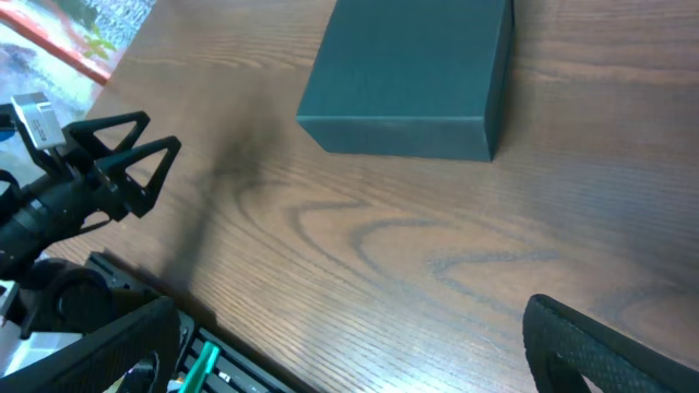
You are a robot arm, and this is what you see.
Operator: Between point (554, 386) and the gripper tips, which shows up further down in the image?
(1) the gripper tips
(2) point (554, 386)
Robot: (2) point (554, 386)
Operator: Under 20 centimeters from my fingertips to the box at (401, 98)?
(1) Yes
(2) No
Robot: (2) No
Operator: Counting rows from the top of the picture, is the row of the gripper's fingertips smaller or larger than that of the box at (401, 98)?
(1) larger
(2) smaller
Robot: (1) larger
